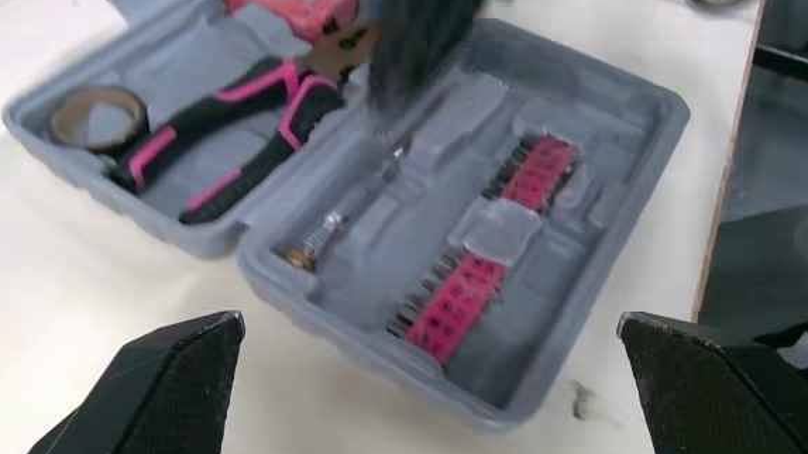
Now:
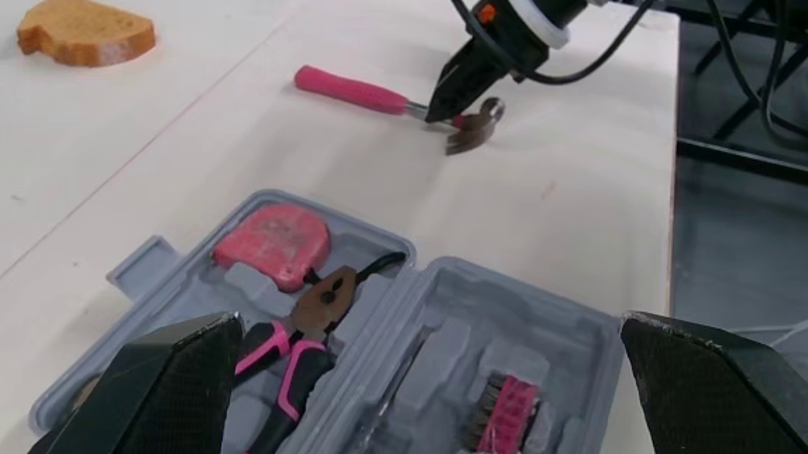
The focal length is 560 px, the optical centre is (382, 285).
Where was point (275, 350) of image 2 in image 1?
[282, 84]
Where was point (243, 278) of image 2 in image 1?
[254, 18]
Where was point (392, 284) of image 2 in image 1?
hidden
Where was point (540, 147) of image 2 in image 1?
out of view
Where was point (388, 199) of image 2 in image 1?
out of view
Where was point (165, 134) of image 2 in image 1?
out of view
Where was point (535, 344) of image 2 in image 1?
[579, 113]
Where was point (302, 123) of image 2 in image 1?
out of view
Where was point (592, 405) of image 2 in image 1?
[639, 174]
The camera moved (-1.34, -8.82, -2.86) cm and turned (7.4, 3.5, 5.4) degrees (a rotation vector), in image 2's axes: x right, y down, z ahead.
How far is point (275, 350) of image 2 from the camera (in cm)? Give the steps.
Same point in image 1: (282, 84)
Lens distortion: small
Corrected for the turn = (282, 84) rotated by (-7.4, -3.5, -5.4) degrees = (236, 172)
Disparity in y = 172 - 350 = -178 px
Pixels from centre = 172 - 285 = -113 px
Depth = (focal length · move down - pixels from centre · move ahead) / disparity = (560 · (-8.82) - (-113) · (-2.86)) / (-178) = (-4939.2 - 323.18) / (-178) = -5262.38 / (-178) = 29.6 cm
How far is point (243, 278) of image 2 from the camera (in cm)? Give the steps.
Same point in image 1: (254, 18)
Lens distortion: small
Corrected for the turn = (254, 18) rotated by (-7.4, -3.5, -5.4) degrees = (204, 112)
Disparity in y = 112 - 278 = -166 px
Pixels from centre = 112 - 285 = -173 px
Depth = (focal length · move down - pixels from centre · move ahead) / disparity = (560 · (-8.82) - (-173) · (-2.86)) / (-166) = (-4939.2 - 494.78) / (-166) = -5433.98 / (-166) = 32.7 cm
